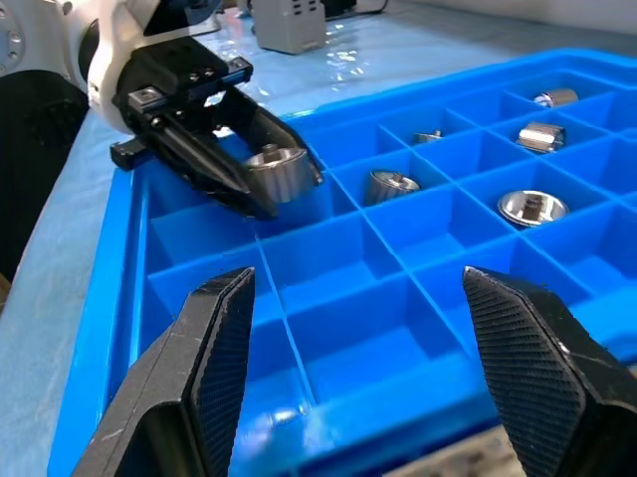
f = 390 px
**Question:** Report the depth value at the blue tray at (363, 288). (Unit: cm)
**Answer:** 16.4 centimeters

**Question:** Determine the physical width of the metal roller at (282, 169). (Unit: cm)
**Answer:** 2.7 centimeters

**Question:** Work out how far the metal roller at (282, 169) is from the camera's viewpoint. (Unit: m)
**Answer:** 0.181 meters

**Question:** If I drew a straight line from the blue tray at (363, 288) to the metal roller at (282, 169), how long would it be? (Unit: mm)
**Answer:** 66 millimeters

